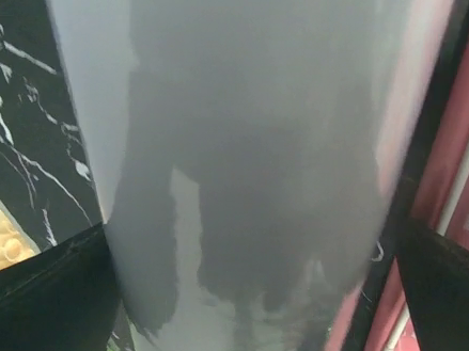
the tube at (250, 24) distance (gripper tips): 9.2cm.
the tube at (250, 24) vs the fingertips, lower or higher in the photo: Higher.
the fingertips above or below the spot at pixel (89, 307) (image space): Above.
